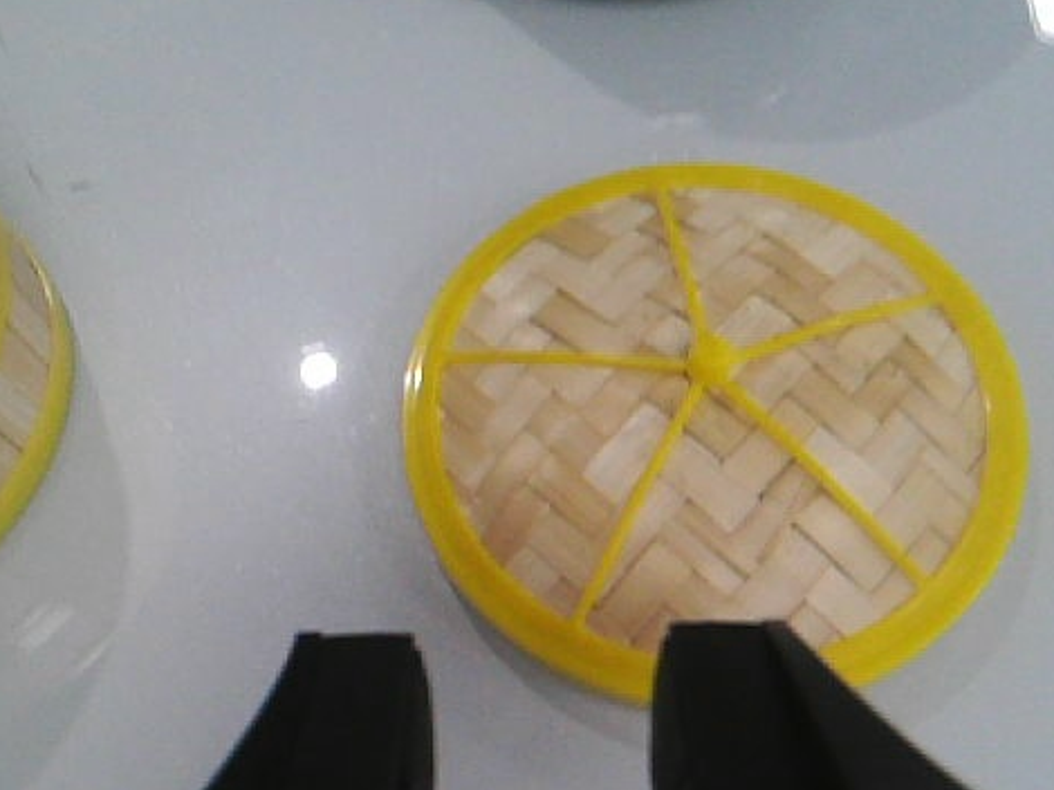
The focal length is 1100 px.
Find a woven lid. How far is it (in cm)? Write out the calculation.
Pixel: (707, 396)
Endpoints: (409, 453), (1021, 402)
Size in the image = √((1021 − 409)² + (453 − 402)²) = 614 px
Physical size ≈ 21.7 cm
Depth = focal length × physical size ÷ size in the image = 1100 × 21.7 ÷ 614 = 38.9 cm
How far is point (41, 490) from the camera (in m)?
0.418
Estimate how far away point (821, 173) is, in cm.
46.7
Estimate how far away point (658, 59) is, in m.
0.503
